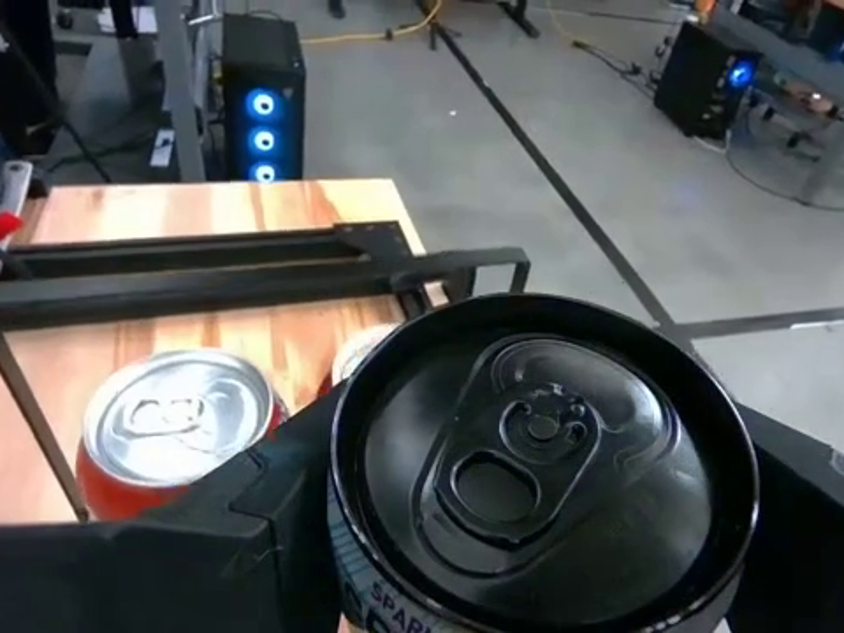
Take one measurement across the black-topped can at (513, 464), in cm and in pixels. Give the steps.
Physical size ~ 5.7 cm
Endpoints: (333, 464), (755, 464)
Size in the image = 755 - 333 = 422 px
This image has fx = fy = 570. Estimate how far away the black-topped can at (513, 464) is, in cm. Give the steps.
Distance = focal length * physical size / size in the image = 570 * 5.7 / 422 = 7.7 cm
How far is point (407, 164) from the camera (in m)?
2.42
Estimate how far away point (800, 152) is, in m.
3.09
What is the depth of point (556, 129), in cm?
293.9
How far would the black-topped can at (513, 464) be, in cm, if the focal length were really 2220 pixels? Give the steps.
Distance = focal length * physical size / size in the image = 2220 * 5.7 / 422 = 30.0 cm
